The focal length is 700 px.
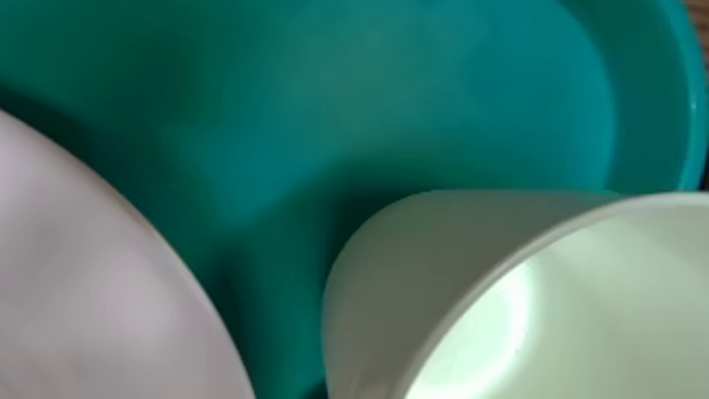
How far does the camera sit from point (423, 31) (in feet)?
0.531

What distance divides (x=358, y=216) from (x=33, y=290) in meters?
0.072

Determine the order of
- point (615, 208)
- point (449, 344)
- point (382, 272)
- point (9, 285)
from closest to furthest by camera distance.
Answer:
point (615, 208) < point (382, 272) < point (9, 285) < point (449, 344)

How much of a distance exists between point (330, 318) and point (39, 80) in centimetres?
7.8

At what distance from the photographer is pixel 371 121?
162mm

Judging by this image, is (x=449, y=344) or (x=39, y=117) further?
(x=449, y=344)

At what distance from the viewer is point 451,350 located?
16.9cm

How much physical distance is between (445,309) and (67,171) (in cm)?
8.7

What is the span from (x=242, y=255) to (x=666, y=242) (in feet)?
0.292

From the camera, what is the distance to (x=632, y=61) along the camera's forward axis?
0.544 ft

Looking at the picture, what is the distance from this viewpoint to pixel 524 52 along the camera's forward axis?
0.167 metres

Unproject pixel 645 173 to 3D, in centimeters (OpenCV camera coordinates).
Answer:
(7.0, -0.6, 16.7)

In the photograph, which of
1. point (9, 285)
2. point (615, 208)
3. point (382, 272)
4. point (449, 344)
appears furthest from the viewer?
point (449, 344)

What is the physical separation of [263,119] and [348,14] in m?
0.030

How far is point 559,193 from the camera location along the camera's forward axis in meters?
0.104

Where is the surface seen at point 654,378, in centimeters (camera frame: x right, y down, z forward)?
(5.8, 3.4, 13.2)

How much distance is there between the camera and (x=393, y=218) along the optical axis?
14.7 centimetres

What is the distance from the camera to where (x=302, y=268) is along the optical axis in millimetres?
162

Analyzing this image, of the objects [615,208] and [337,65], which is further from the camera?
[337,65]

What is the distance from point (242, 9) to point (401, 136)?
0.148 ft

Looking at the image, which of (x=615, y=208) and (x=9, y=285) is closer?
(x=615, y=208)

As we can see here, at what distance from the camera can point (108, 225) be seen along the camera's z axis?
0.141 metres

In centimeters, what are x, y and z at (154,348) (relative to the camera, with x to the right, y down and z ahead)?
(-4.3, 3.2, 14.9)
